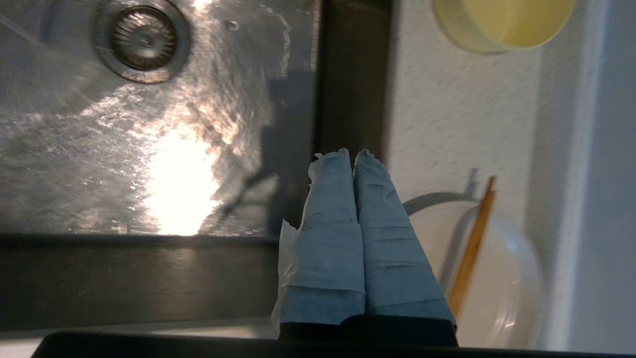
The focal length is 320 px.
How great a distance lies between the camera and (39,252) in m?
0.38

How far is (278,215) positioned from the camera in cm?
48.3

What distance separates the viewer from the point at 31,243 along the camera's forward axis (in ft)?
1.32

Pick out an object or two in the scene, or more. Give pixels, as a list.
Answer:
- yellow bowl (502, 22)
- cream-white plate (502, 288)

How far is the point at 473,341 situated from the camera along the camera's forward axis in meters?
0.31

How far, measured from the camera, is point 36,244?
40.4 centimetres

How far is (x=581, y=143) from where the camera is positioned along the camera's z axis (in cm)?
30.0

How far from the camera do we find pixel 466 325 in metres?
0.31
